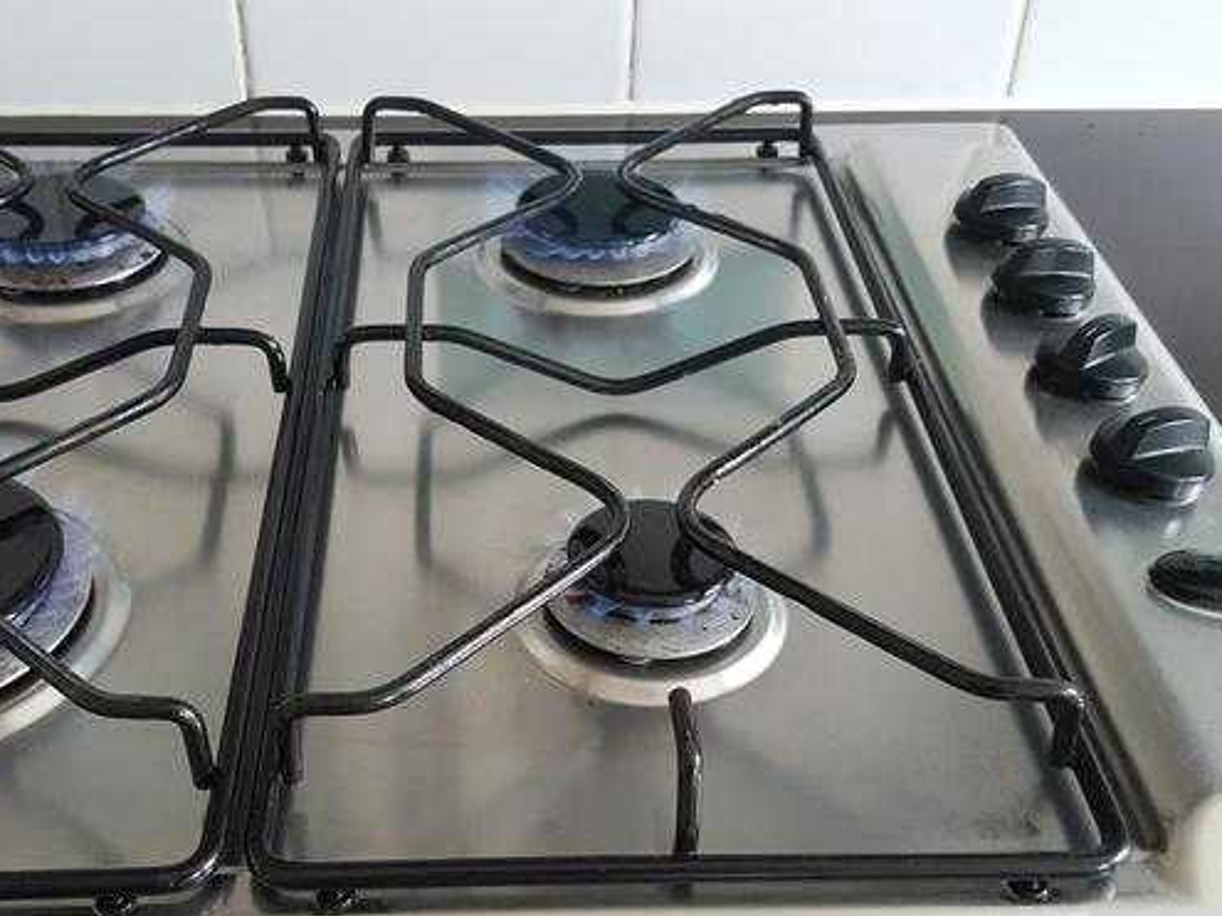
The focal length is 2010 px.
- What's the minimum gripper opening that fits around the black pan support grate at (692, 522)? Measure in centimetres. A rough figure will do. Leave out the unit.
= 24
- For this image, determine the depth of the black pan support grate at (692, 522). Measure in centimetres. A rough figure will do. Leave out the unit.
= 63
